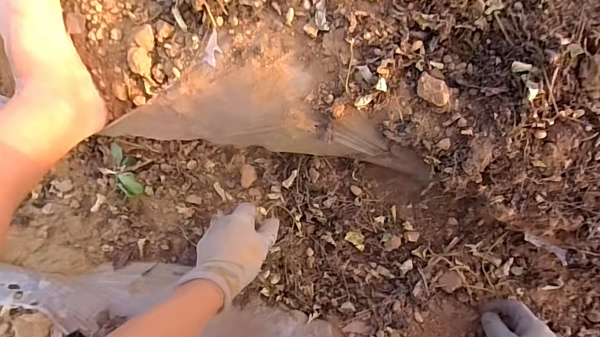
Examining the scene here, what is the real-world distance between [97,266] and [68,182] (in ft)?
0.49

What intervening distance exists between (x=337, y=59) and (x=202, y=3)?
14.6cm

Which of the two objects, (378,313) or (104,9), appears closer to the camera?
(104,9)

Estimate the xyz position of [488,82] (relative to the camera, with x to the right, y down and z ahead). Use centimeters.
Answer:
(18.1, -8.2, 33.3)

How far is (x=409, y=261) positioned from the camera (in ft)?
1.67

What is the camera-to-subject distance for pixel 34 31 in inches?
17.85

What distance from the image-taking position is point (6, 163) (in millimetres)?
380

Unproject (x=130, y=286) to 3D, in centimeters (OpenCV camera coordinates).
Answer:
(-24.9, 17.8, 57.0)

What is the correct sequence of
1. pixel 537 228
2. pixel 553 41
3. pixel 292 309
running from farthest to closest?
pixel 292 309
pixel 537 228
pixel 553 41

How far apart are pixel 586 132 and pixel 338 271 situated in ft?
1.20

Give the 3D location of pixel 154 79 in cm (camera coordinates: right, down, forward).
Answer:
(-16.6, -10.3, 45.8)

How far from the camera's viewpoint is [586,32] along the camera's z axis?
0.988ft

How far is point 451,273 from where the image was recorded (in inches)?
19.64

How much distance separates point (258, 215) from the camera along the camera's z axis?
20.48 inches

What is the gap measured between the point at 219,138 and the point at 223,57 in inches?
5.12

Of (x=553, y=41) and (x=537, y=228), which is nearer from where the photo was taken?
(x=553, y=41)

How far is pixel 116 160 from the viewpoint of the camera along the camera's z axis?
597 mm

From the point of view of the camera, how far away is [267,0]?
1.296 ft

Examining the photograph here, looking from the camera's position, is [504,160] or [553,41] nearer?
[553,41]

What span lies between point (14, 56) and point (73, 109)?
0.08 meters

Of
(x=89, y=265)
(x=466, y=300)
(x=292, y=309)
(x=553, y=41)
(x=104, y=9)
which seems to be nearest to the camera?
(x=553, y=41)

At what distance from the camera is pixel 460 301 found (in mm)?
508

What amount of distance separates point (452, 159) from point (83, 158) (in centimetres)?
56.8
